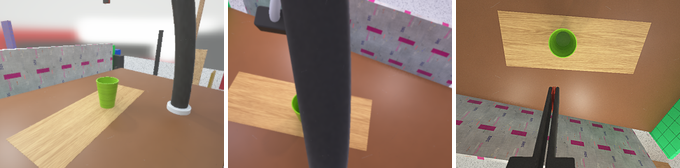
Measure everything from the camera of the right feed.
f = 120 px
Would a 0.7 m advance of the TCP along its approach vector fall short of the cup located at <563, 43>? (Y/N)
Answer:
N.
